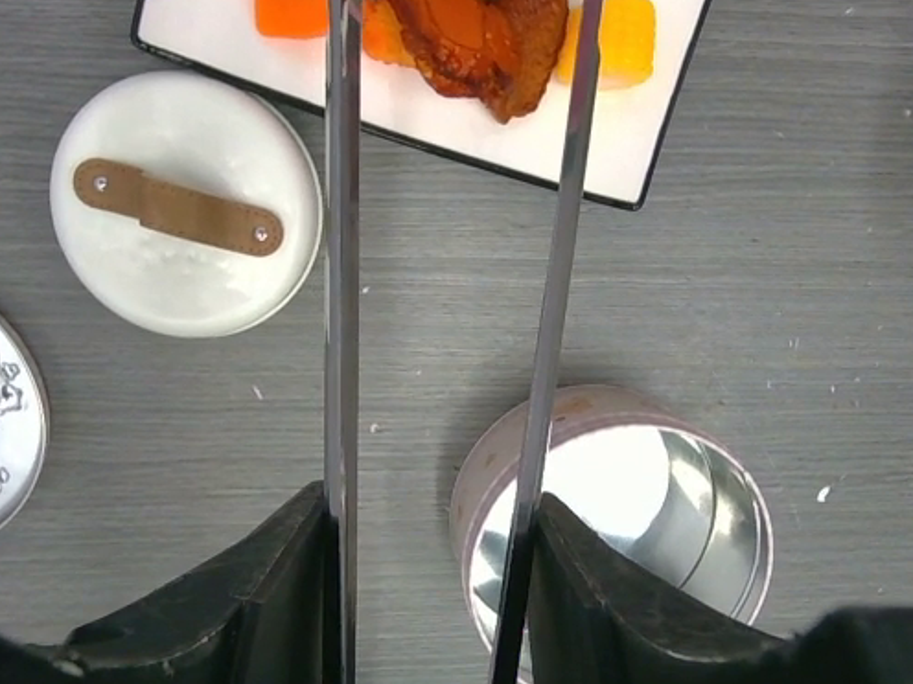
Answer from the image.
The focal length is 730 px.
If this photo were mirrored horizontally, on which side of the gripper would the white lid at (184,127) appear, right or left?
1) right 2) left

1) right

On a centred gripper, which side is a bumper pad against the white lid least needed, left or right?
1) right 2) left

1) right

